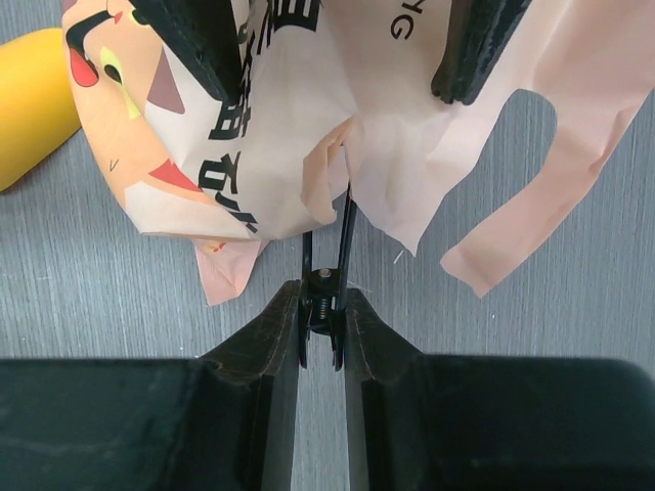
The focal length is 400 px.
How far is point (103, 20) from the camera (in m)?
0.141
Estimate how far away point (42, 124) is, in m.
0.225
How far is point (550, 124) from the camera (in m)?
0.325
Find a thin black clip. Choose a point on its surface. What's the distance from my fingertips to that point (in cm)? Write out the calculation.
Where the fingertips would meet: at (321, 293), depth ≈ 14.9 cm
Thin black clip: at (323, 288), depth ≈ 13.0 cm
Ahead = object depth - fingertip depth = 13.0 - 14.9 = -1.9 cm
Right of the fingertips ≈ 0.1 cm
Down from the fingertips ≈ -0.4 cm
Total distance = √(ahead² + right² + down²) = √((-1.9)² + 0.1² + (-0.4)²) = 1.9 cm
